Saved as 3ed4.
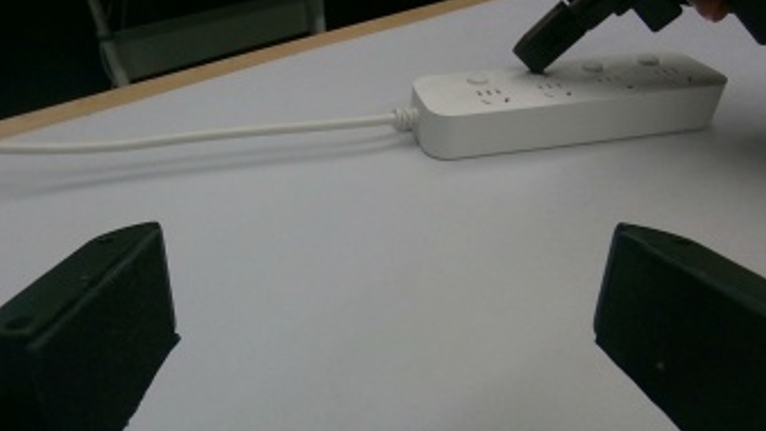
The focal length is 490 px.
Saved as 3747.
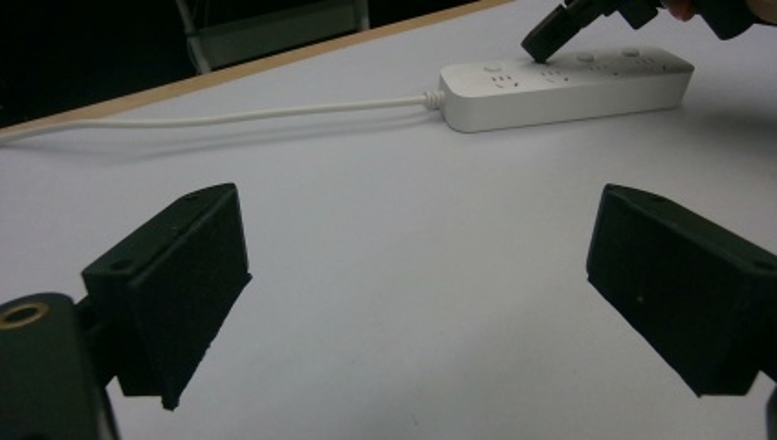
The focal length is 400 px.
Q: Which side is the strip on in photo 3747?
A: right
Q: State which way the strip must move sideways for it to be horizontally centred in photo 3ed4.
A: left
